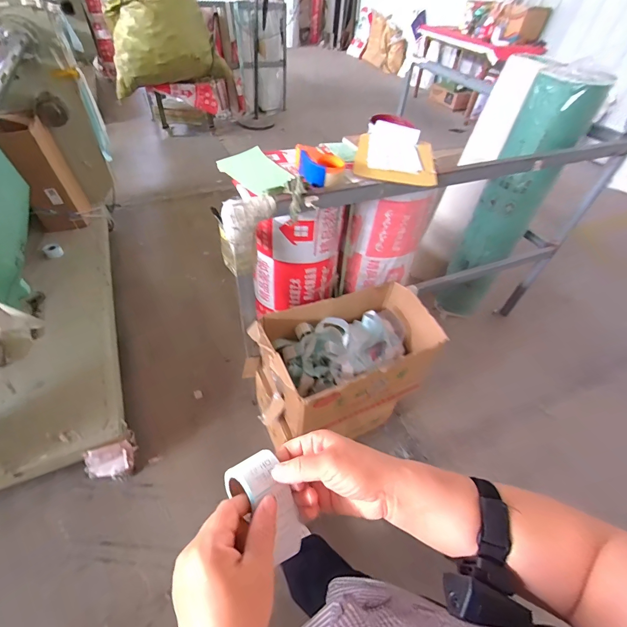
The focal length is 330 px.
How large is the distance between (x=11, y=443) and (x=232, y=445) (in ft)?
2.394

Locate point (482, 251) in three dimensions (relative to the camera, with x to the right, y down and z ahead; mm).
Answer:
(827, -307, 1645)

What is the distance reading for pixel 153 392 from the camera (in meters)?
1.425

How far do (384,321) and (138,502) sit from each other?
110.6 centimetres

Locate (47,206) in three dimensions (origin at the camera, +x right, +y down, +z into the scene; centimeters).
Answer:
(-138.6, -55.9, 171.1)

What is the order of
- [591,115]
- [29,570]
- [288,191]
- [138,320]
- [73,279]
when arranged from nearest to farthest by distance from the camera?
[288,191] → [29,570] → [591,115] → [73,279] → [138,320]

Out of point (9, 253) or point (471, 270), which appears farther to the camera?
point (471, 270)

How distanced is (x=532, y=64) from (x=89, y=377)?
6.688 ft

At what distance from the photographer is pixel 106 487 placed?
1.195 m

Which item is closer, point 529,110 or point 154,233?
point 529,110

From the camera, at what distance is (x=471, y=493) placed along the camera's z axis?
12.72 inches

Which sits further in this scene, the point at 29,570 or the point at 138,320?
the point at 138,320

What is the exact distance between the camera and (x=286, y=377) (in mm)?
917

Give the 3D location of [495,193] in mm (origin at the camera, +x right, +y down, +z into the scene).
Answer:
(779, -515, 1435)

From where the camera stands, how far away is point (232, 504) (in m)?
0.302

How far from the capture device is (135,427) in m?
1.327

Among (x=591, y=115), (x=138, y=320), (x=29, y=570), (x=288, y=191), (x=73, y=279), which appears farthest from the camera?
(x=138, y=320)

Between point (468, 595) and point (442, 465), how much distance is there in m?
1.288

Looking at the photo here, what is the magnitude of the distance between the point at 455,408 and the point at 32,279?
2.144m

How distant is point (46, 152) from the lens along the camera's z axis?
1613mm

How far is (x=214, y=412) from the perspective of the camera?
4.730ft

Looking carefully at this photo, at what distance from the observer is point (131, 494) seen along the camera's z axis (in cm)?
120.7

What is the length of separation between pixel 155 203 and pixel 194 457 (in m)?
1.682
